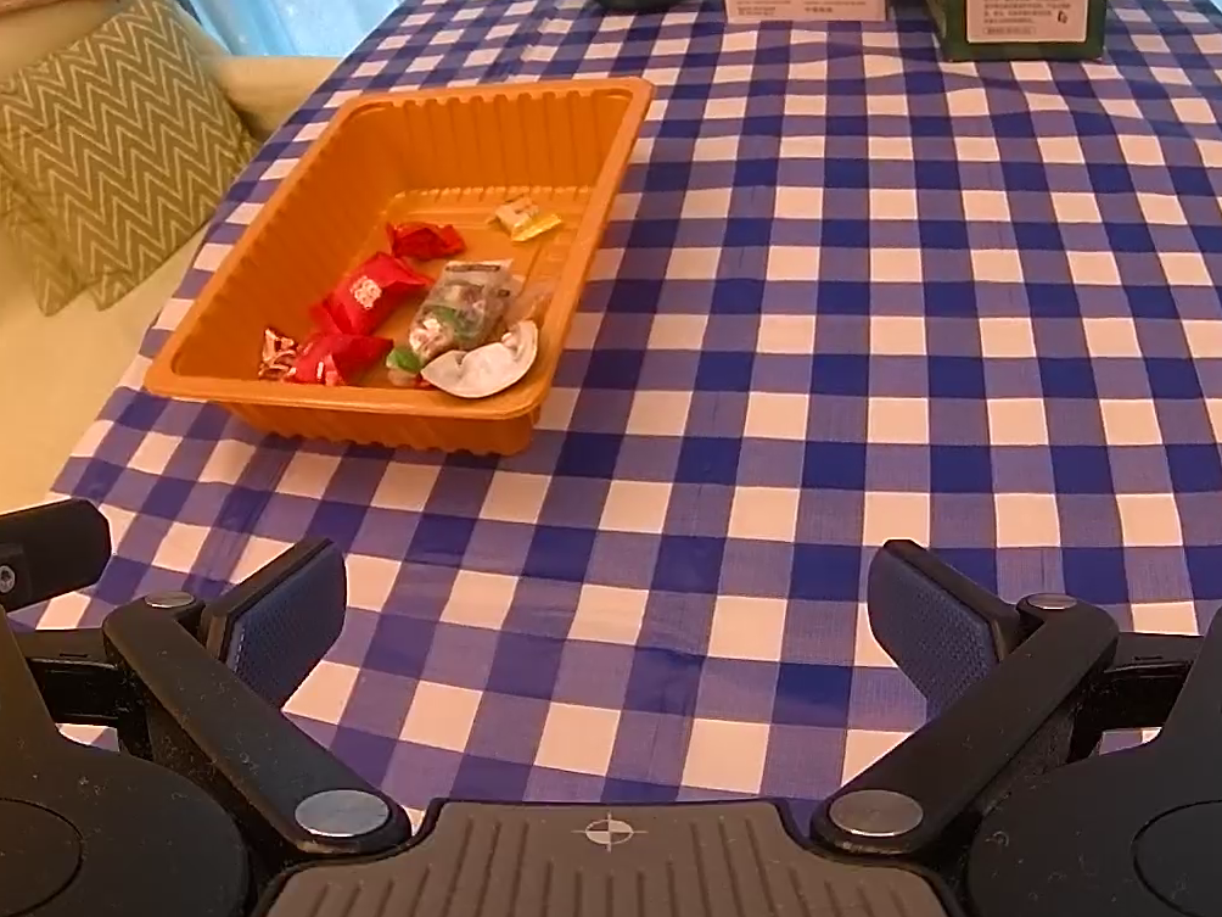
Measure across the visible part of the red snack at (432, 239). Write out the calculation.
True size ≈ 4.7 cm
Edge pixels: (388, 239), (464, 239)
Size in the image = 464 - 388 = 76 px
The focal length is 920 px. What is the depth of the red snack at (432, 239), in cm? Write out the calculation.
Depth = focal length · true size / size in the image = 920 · 4.7 / 76 = 56.9 cm
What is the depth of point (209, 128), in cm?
131.1
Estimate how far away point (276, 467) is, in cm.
44.7
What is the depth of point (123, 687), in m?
0.078
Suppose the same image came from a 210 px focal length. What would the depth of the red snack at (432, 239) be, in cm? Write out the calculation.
Depth = focal length · true size / size in the image = 210 · 4.7 / 76 = 13.0 cm
